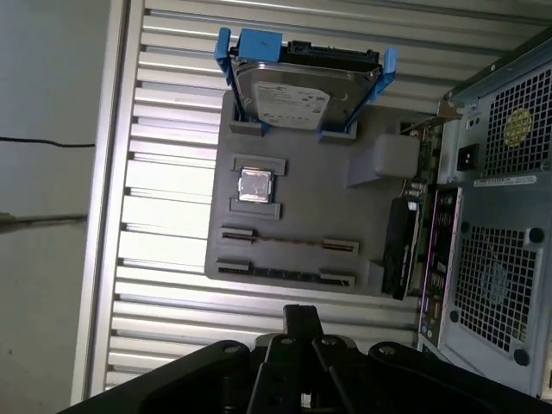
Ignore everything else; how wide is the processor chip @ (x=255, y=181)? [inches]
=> Something like 1.4 inches.
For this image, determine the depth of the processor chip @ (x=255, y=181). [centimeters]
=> Looks like 35.7 centimeters.
